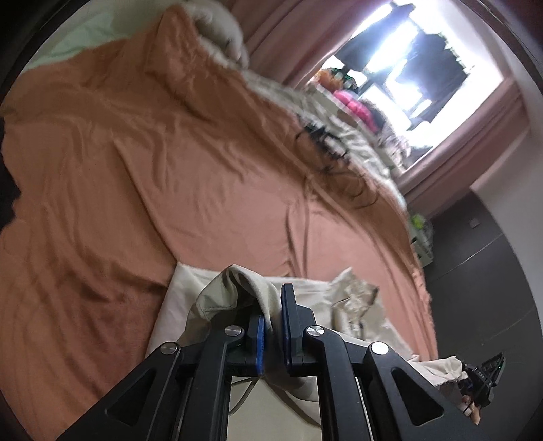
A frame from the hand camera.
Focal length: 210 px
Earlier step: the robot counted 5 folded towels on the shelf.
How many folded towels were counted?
5 towels
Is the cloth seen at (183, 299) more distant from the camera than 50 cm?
Nope
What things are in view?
Dark gripper fingers, pale patterned fabric, a large orange-brown cloth, a window and curtains.
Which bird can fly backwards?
A hummingbird can fly backwards.
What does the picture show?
A gripper with dark fingers is over crumpled pale fabric lying on a large orange-brown cloth, with a bright window in the background.
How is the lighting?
The window is very bright and overexposed, while the rest of the scene is softly lit.
